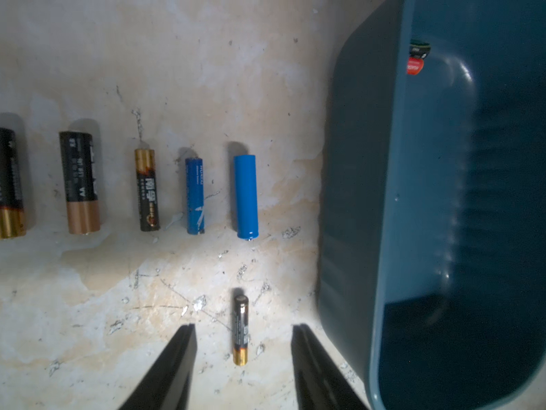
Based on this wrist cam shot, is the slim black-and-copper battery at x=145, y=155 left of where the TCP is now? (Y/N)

Y

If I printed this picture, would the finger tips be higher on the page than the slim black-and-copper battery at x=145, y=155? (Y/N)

N.

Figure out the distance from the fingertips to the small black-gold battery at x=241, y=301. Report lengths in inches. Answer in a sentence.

The gap is 2.2 inches.

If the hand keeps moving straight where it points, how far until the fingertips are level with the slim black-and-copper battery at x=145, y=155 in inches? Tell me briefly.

2.4 inches more.

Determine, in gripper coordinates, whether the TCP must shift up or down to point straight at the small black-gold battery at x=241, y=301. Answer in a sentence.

Move down.

